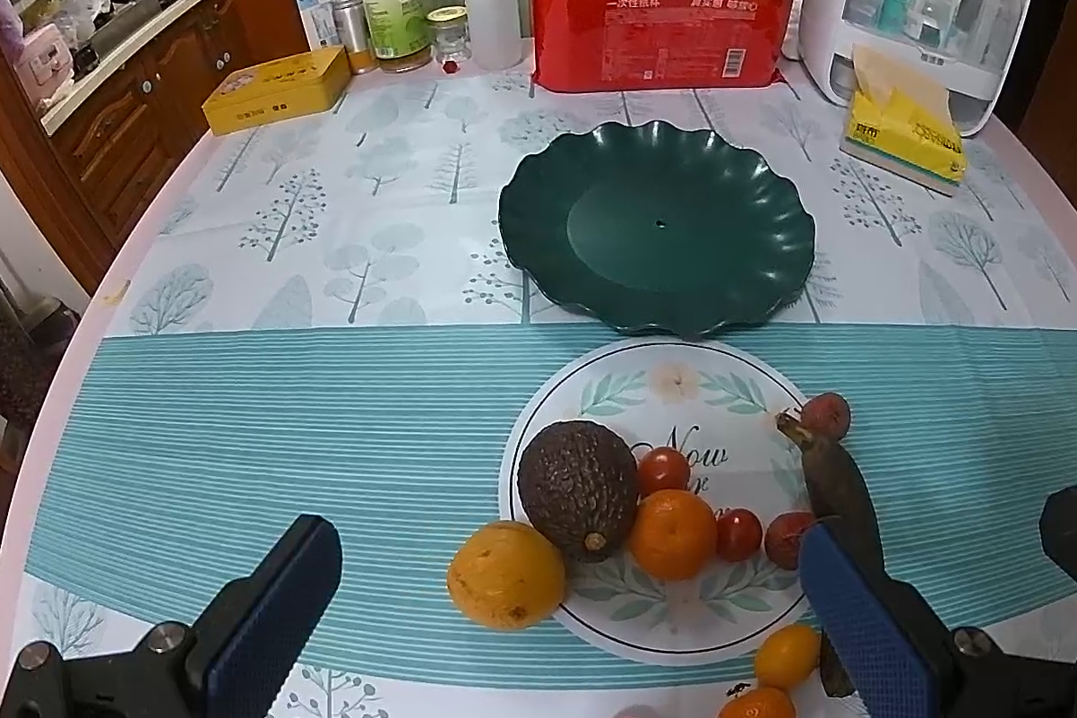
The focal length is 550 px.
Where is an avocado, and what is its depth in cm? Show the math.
Pixel: (574, 471)
Edge pixels: (577, 420), (577, 559)
Size in pixels = 559 − 420 = 139 px
Physical size ≈ 6.6 cm
Distance from the camera = focal length × physical size ÷ size in pixels = 550 × 6.6 ÷ 139 = 26.1 cm
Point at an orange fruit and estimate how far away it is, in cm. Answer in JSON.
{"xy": [674, 532], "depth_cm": 25.3}
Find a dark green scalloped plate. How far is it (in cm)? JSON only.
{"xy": [649, 229], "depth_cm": 41.3}
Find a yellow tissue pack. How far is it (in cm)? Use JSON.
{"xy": [898, 128], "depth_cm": 43.9}
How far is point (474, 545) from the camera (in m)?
0.245
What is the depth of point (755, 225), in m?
0.410
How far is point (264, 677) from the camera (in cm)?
7.3
